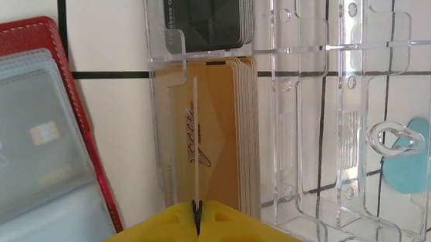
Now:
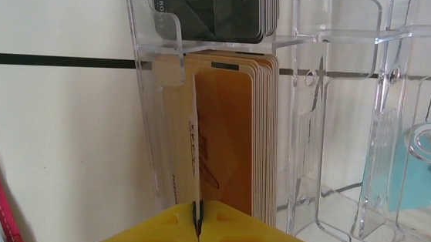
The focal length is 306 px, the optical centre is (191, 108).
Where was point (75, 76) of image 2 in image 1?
[145, 85]
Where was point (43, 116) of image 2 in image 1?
[126, 115]
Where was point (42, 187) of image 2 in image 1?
[126, 169]
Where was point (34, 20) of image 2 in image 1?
[118, 47]
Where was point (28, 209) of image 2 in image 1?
[117, 186]
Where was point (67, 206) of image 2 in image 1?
[143, 184]
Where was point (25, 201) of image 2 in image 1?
[115, 180]
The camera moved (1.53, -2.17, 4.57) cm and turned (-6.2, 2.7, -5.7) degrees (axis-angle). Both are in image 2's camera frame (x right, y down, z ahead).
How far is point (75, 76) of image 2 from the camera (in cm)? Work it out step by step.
In image 1: (145, 85)
Lens distortion: small
Corrected for the turn = (145, 85) rotated by (6.2, -2.7, 5.7) degrees = (134, 46)
Parallax in x = 134 - 75 = 59 px
Pixels from centre = 134 - 191 = -57 px
Depth = (focal length · move right - pixels from centre · move ahead) / parallax = (306 · 1.53 - (-57) · 4.57) / 59 = (468.18 - (-260.49)) / 59 = 728.67 / 59 = 12.4 cm
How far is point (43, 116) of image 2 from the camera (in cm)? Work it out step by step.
In image 1: (126, 115)
Lens distortion: small
Corrected for the turn = (126, 115) rotated by (6.2, -2.7, 5.7) degrees = (112, 74)
Parallax in x = 112 - 43 = 69 px
Pixels from centre = 112 - 191 = -79 px
Depth = (focal length · move right - pixels from centre · move ahead) / parallax = (306 · 1.53 - (-79) · 4.57) / 69 = (468.18 - (-361.03)) / 69 = 829.21 / 69 = 12.0 cm
